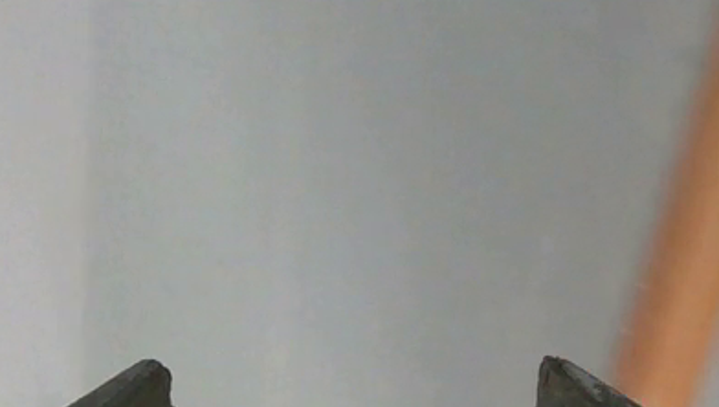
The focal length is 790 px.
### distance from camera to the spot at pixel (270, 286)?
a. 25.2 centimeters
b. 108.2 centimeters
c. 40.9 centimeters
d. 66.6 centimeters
a.

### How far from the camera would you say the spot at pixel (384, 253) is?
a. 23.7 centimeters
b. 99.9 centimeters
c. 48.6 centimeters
a.

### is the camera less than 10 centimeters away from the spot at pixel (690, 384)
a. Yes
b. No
b.

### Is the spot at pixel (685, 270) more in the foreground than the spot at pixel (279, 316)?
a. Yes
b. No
a.

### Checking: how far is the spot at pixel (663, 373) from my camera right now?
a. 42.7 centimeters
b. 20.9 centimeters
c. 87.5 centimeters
b.

